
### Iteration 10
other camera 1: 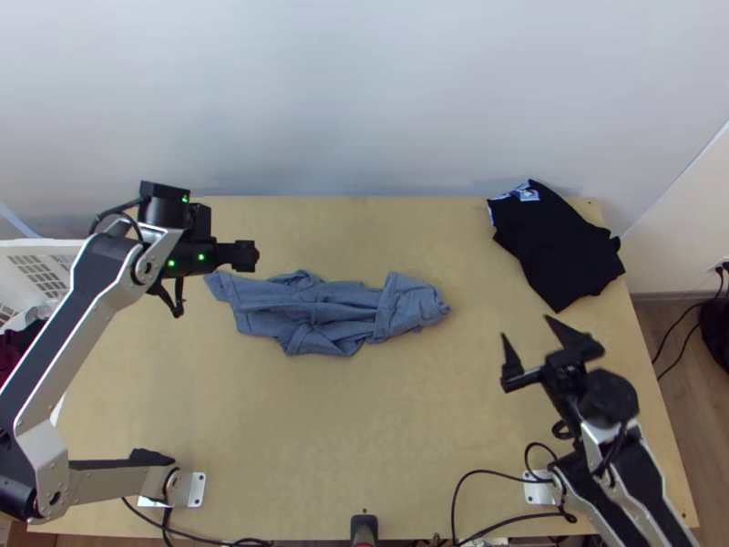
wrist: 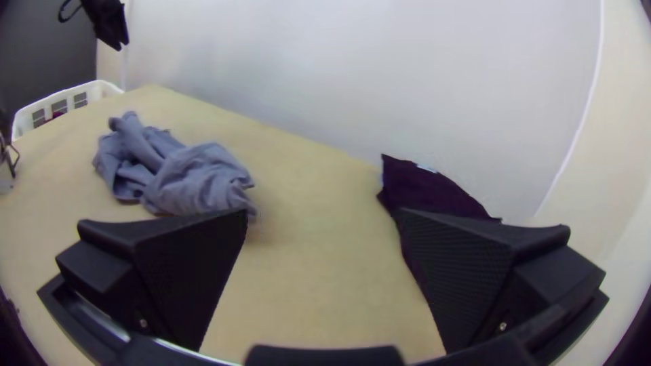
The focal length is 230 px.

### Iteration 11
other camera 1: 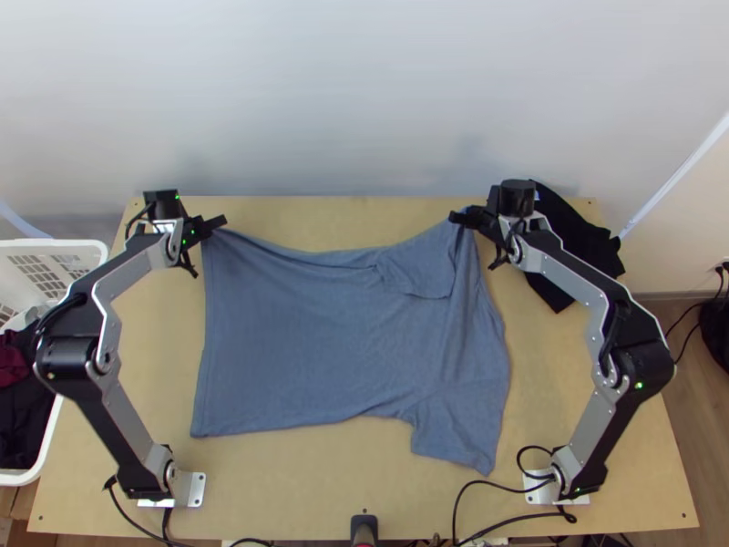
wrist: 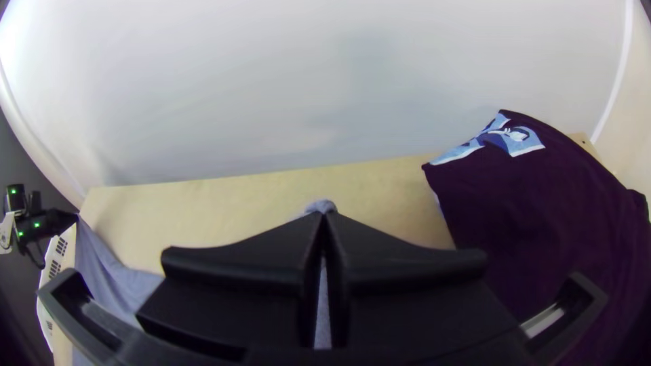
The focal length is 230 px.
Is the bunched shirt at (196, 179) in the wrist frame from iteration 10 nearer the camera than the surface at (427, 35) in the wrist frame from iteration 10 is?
yes
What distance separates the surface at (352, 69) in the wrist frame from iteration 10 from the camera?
574 mm
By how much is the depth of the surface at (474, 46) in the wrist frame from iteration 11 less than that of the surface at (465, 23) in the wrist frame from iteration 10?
201 mm
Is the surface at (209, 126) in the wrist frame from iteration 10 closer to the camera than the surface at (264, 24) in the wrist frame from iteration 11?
no
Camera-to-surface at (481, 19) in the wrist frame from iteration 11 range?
199 mm
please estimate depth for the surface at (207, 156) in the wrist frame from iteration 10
291 mm
